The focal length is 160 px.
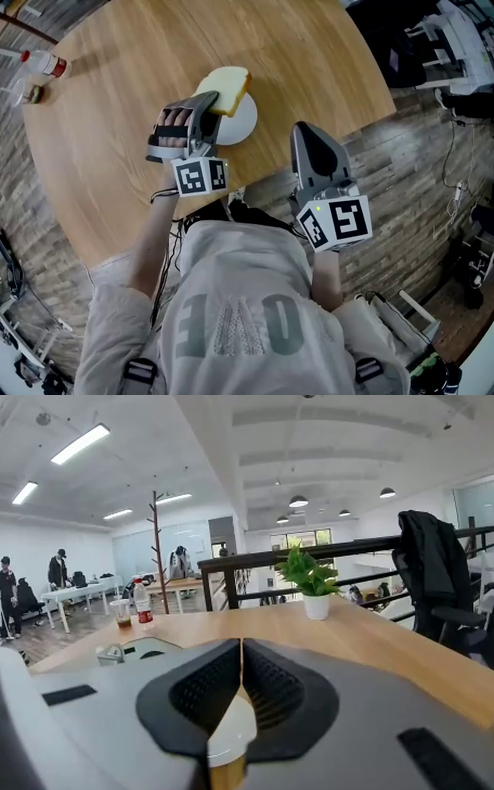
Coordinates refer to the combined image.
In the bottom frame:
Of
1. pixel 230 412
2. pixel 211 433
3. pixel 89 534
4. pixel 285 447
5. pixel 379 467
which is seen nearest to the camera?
pixel 211 433

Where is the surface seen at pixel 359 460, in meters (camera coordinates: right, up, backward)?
(3.584, 3.873, -3.484)

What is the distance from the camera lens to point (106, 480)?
10.253 feet

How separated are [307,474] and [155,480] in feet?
16.669

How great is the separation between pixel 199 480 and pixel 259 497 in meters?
2.494

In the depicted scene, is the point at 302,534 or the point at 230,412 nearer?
the point at 230,412

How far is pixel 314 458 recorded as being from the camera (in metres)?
3.443

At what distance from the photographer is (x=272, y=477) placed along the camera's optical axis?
4578mm

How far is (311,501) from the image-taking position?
6.163m

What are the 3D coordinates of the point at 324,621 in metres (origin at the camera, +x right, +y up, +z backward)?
(0.285, -0.112, -0.587)

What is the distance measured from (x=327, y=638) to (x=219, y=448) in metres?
1.868

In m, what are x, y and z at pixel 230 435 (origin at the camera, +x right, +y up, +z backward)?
(-0.317, 3.308, -2.514)

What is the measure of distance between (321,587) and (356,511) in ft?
26.022

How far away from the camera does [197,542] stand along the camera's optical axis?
17.867ft

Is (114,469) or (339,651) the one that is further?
(114,469)

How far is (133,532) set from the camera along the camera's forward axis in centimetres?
537.5

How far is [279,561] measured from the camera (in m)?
0.899

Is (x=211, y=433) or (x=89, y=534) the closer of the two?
(x=211, y=433)

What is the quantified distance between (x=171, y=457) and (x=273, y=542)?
17.405 feet

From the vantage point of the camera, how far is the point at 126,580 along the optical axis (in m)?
5.696

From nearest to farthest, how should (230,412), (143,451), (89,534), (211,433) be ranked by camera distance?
1. (211,433)
2. (230,412)
3. (143,451)
4. (89,534)

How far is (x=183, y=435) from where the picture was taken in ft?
7.590

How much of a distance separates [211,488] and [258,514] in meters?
2.447
